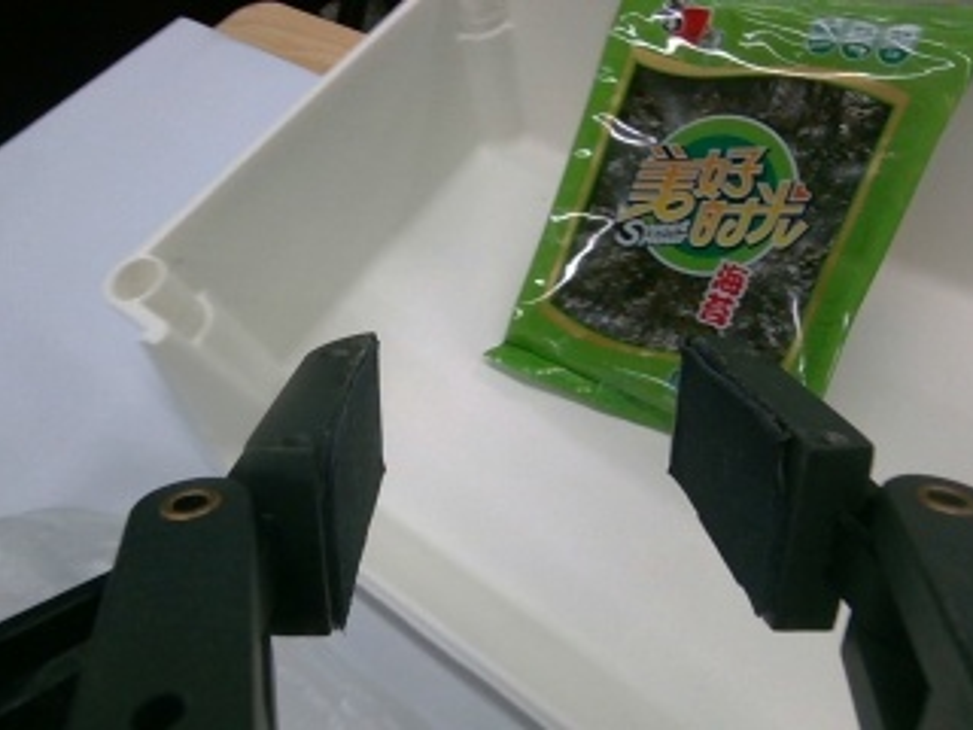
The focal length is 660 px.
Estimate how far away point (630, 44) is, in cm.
22.0
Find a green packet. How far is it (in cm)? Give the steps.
Position in the image: (773, 104)
Endpoints: (582, 125), (889, 240)
Span in pixels = sqrt((889 - 582)^2 + (240 - 125)^2) = 328 px
True span ≈ 10.3 cm
Depth = focal length * true span / span in pixels = 660 * 10.3 / 328 = 20.7 cm
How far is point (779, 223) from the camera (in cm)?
20.1
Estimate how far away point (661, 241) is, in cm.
21.9
